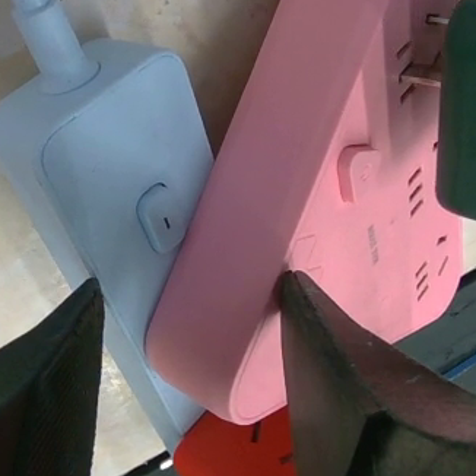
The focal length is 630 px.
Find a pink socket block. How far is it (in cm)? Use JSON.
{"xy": [320, 206], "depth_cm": 15.0}
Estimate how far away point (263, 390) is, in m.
0.158
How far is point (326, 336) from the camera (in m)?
0.104
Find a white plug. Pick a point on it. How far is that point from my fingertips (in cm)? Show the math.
Where the fingertips would meet: pixel (195, 288), depth ≈ 14.9 cm
White plug: pixel (97, 136), depth ≈ 13.3 cm
Forward = object depth − fingertip depth = 13.3 − 14.9 = -1.6 cm
Right of the fingertips ≈ -2.1 cm
Down from the fingertips ≈ -3.4 cm
Distance = √(forward² + right² + down²) = √((-1.6)² + (-2.1)² + (-3.4)²) = 4.3 cm
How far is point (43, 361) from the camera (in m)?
0.092
